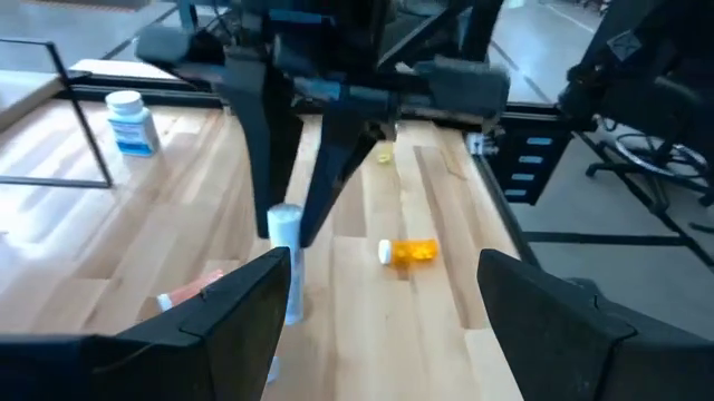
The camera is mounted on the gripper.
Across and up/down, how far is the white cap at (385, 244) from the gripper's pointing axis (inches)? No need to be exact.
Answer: Move the gripper 1 in to the right and 5 in down.
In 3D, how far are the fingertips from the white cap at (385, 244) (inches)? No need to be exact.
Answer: About 11 in from the white cap at (385, 244).
